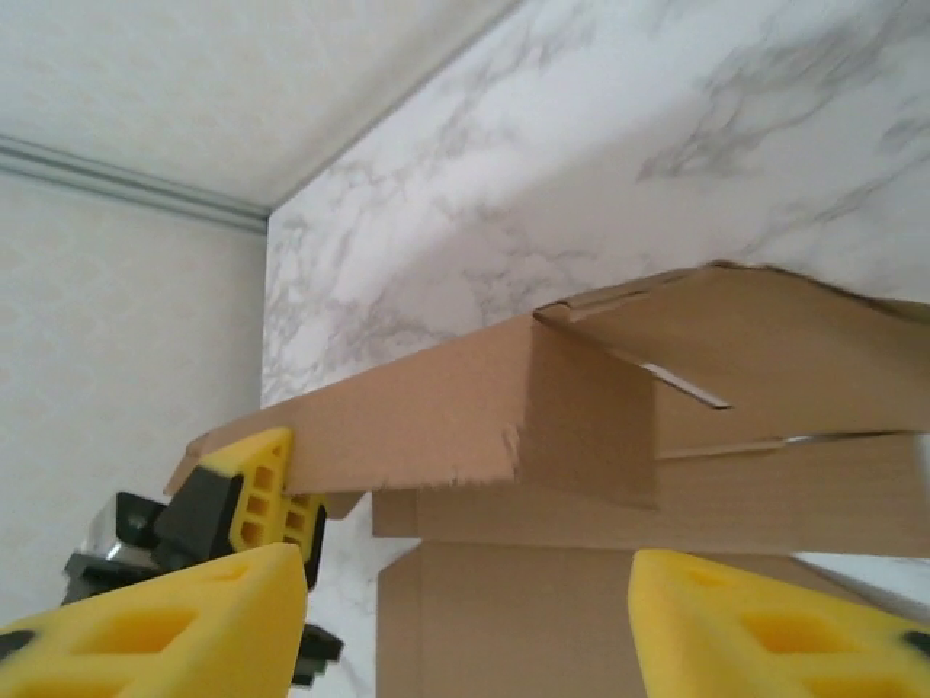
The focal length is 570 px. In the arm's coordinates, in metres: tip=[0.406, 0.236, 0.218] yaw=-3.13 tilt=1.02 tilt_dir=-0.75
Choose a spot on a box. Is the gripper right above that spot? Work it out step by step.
Box: pixel (760, 447)
Going straight down, the gripper lands at: (869, 513)
Gap right in the image ~ -0.038 m
Gap up in the image ~ 0.026 m
Image right, in the arm's axes = (cos(yaw), sin(yaw)) = (cos(-3.13), sin(-3.13)) = (-1.000, -0.012)
Image up, in the arm's axes = (-sin(yaw), cos(yaw)) = (0.012, -1.000)
Move = gap right * image right + gap up * image up = -0.038 * (-1.000, -0.012) + 0.026 * (0.012, -1.000) = (0.038, -0.026) m
Goal = tip + move = (0.406, 0.236) + (0.038, -0.026) = (0.444, 0.210) m
Distance to move = sqrt(0.038**2 + (-0.026)**2) = 0.046 m
Lined up (within 0.02 m)? 0.046 >= 0.02, so no
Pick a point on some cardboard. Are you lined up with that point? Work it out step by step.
Cardboard: pixel (534, 624)
Going straight down, the gripper lands at: (869, 513)
Gap right in the image ~ -0.181 m
Gap up in the image ~ -0.075 m
Image right, in the arm's axes = (cos(yaw), sin(yaw)) = (cos(-3.13), sin(-3.13)) = (-1.000, -0.012)
Image up, in the arm's axes = (-sin(yaw), cos(yaw)) = (0.012, -1.000)
Move = gap right * image right + gap up * image up = -0.181 * (-1.000, -0.012) + (-0.075) * (0.012, -1.000) = (0.180, 0.077) m
Goal = tip + move = (0.406, 0.236) + (0.180, 0.077) = (0.586, 0.313) m
Distance to move = sqrt(0.180**2 + 0.077**2) = 0.196 m
Lined up (within 0.02 m)? 0.196 >= 0.02, so no
